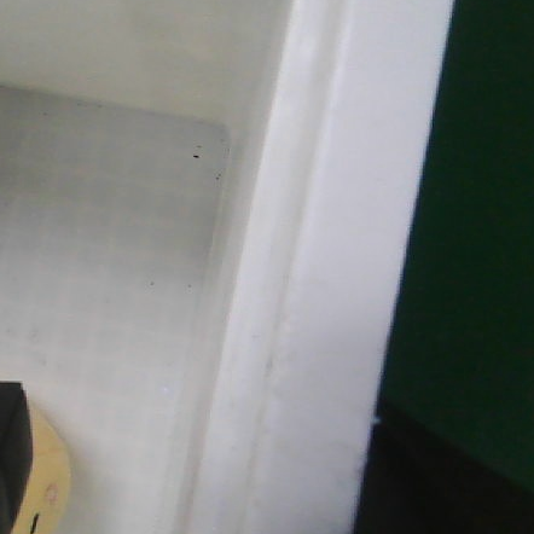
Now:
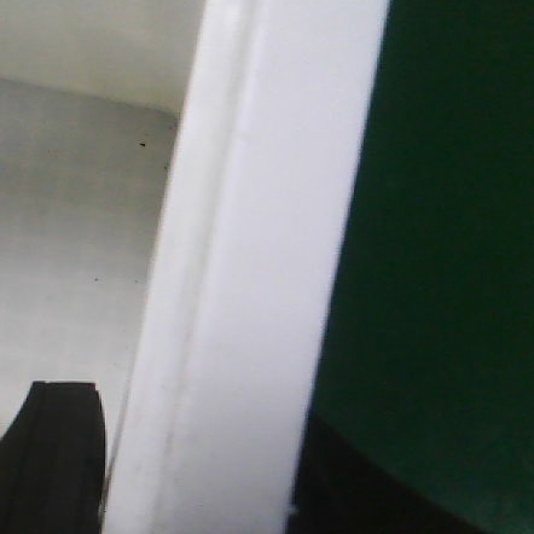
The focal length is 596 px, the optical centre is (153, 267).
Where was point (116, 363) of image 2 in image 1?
[173, 361]
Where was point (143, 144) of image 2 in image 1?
[196, 156]
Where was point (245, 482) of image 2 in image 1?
[337, 398]
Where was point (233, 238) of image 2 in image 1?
[323, 195]
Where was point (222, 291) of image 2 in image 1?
[315, 239]
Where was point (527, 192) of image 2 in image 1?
out of view
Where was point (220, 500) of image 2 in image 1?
[316, 412]
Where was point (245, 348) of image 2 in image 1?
[335, 286]
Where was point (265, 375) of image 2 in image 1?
[352, 309]
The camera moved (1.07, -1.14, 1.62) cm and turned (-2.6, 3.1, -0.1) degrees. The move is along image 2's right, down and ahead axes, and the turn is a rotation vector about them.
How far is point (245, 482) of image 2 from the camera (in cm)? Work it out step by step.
Match in image 1: (337, 398)
Lens distortion: small
Corrected for the turn = (337, 398) rotated by (2.6, -3.1, 0.1) degrees = (301, 368)
Parallax in y = 368 - 482 = -114 px
Pixels from centre = 368 - 267 = 101 px
Depth = (focal length * move down - pixels from centre * move ahead) / parallax = (596 * (-1.14) - 101 * 1.62) / (-114) = (-679.44 - 163.62) / (-114) = -843.06 / (-114) = 7.4 cm
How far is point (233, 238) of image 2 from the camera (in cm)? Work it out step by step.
Match in image 1: (323, 195)
Lens distortion: small
Corrected for the turn = (323, 195) rotated by (2.6, -3.1, 0.1) degrees = (290, 169)
Parallax in y = 169 - 238 = -69 px
Pixels from centre = 169 - 267 = -98 px
Depth = (focal length * move down - pixels from centre * move ahead) / parallax = (596 * (-1.14) - (-98) * 1.62) / (-69) = (-679.44 - (-158.76)) / (-69) = -520.68 / (-69) = 7.5 cm
